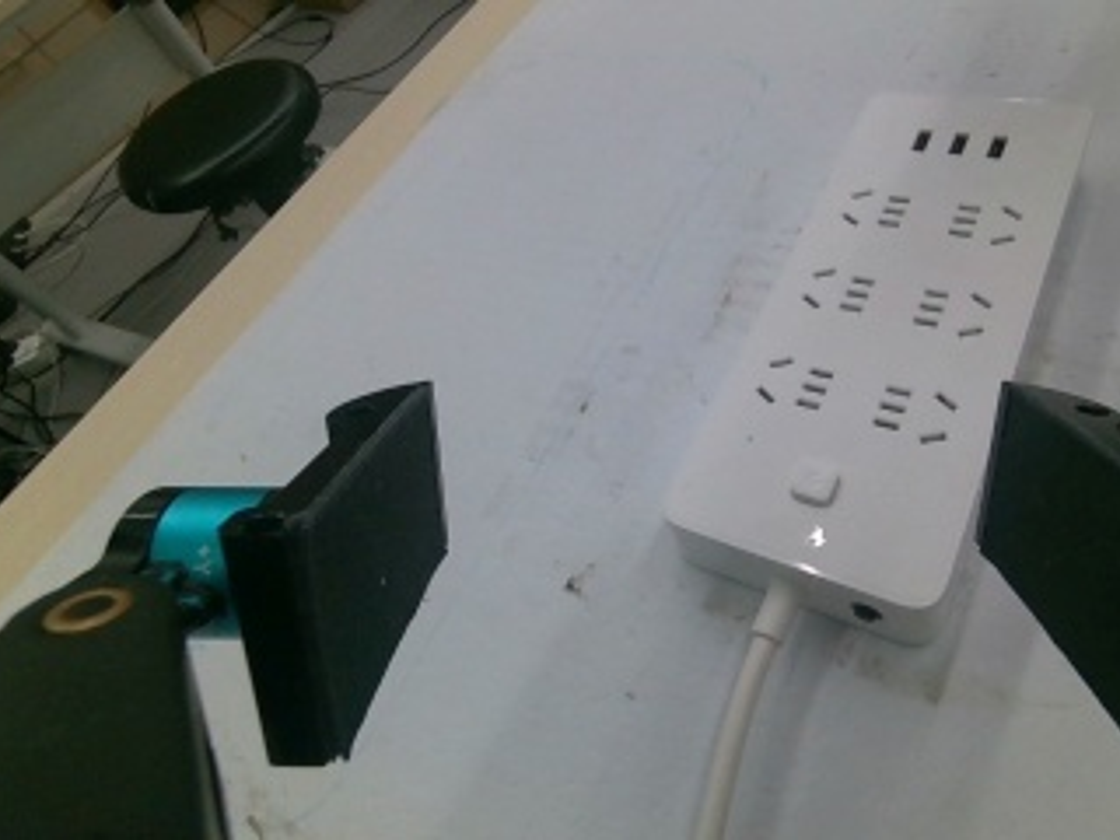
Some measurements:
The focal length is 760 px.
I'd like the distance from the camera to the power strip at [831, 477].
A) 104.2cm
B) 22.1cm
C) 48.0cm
B
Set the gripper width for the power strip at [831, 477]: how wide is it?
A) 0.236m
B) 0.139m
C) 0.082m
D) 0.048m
C
